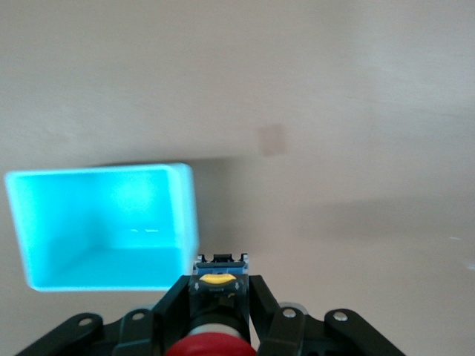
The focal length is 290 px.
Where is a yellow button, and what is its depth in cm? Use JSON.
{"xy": [210, 278], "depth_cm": 13.6}
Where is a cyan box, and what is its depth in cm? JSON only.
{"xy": [102, 228], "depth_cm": 31.4}
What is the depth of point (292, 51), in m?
0.27
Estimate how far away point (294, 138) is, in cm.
28.1
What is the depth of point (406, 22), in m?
0.25
